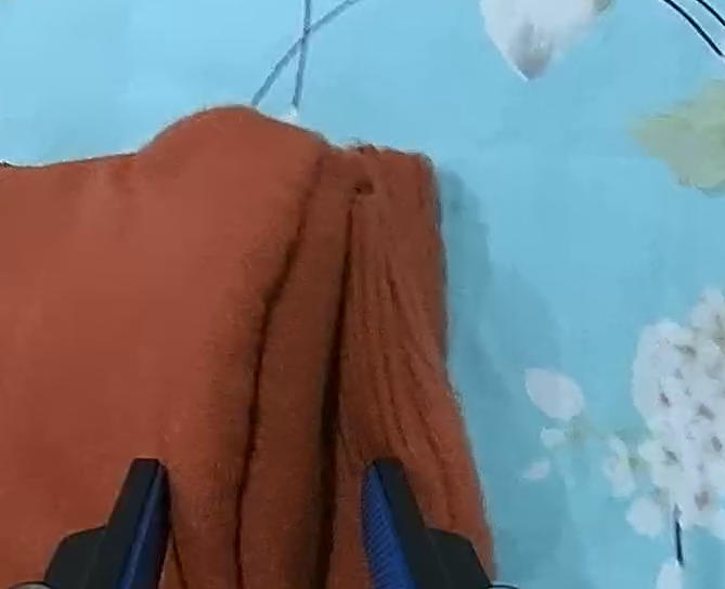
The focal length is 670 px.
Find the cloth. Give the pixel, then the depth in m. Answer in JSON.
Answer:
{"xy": [162, 406], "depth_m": 0.130}

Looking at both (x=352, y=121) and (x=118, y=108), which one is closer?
(x=352, y=121)

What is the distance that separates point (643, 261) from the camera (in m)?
0.141

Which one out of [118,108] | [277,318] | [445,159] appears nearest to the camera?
[277,318]

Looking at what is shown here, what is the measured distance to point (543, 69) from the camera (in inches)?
6.61

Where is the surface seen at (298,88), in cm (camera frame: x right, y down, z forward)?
(-2.0, -6.8, 21.0)

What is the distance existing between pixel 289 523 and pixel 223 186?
0.258 feet

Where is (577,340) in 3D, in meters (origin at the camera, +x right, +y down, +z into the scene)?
(0.048, 0.010, 0.143)

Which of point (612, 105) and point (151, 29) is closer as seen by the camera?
point (612, 105)

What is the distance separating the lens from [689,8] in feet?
0.496

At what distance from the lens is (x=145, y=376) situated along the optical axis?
0.446 feet

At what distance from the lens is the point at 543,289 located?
15.1cm

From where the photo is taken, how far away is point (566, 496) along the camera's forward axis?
0.131 meters

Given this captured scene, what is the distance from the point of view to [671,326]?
134 mm

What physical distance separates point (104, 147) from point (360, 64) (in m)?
0.120

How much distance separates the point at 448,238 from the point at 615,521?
3.16 inches

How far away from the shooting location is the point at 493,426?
0.146m

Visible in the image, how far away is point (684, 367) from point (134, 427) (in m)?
0.117
